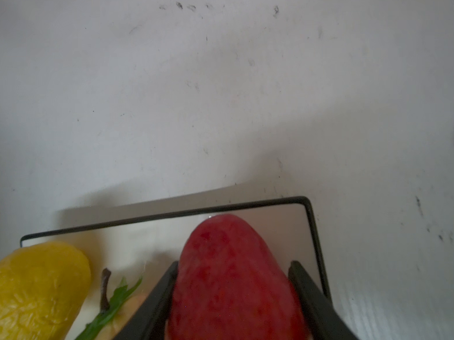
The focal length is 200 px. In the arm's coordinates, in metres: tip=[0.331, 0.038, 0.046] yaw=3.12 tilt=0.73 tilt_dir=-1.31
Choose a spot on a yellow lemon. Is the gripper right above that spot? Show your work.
Yellow lemon: pixel (30, 290)
Spot straight below the gripper: (232, 272)
Gap right in the picture ≈ -0.103 m
Gap up in the picture ≈ -0.008 m
Picture right, in the arm's axes = (cos(yaw), sin(yaw)) = (cos(3.12), sin(3.12)) = (-1.000, 0.022)
Picture up, in the arm's axes = (-sin(yaw), cos(yaw)) = (-0.022, -1.000)
Move = gap right * picture right + gap up * picture up = -0.103 * (-1.000, 0.022) + (-0.008) * (-0.022, -1.000) = (0.103, 0.006) m
New position = tip + move = (0.331, 0.038) + (0.103, 0.006) = (0.434, 0.044) m
Distance to move = sqrt(0.103^2 + 0.006^2) = 0.103 m
Lined up (within 0.02 m)? 0.103 >= 0.02, so no
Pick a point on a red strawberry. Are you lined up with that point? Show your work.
Red strawberry: pixel (234, 278)
Spot straight below the gripper: (232, 272)
Gap right in the picture ≈ 0.008 m
Gap up in the picture ≈ 0.006 m, after correcting for the viewing angle (in raw pixels, the point is below the landing spot)
Picture right, in the arm's axes = (cos(yaw), sin(yaw)) = (cos(3.12), sin(3.12)) = (-1.000, 0.022)
Picture up, in the arm's axes = (-sin(yaw), cos(yaw)) = (-0.022, -1.000)
Move = gap right * picture right + gap up * picture up = 0.008 * (-1.000, 0.022) + 0.006 * (-0.022, -1.000) = (-0.008, -0.006) m
New position = tip + move = (0.331, 0.038) + (-0.008, -0.006) = (0.323, 0.032) m
Distance to move = sqrt((-0.008)^2 + (-0.006)^2) = 0.010 m
Lined up (within 0.02 m)? 0.010 < 0.02, so yes
